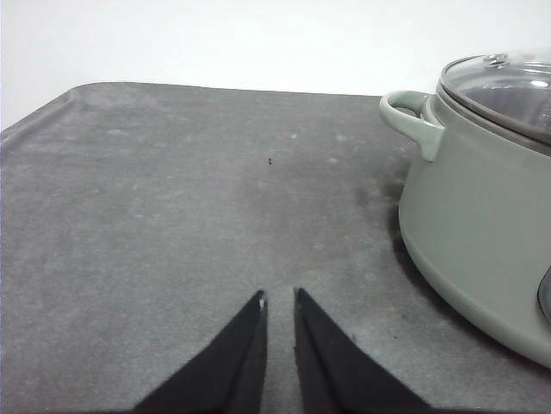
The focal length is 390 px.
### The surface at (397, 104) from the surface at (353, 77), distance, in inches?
17.3

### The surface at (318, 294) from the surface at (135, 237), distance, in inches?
6.5

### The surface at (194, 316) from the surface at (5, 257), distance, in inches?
6.5

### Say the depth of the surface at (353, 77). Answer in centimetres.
71.4

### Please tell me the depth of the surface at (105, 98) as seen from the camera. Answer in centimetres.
64.5

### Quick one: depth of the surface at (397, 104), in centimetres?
30.5

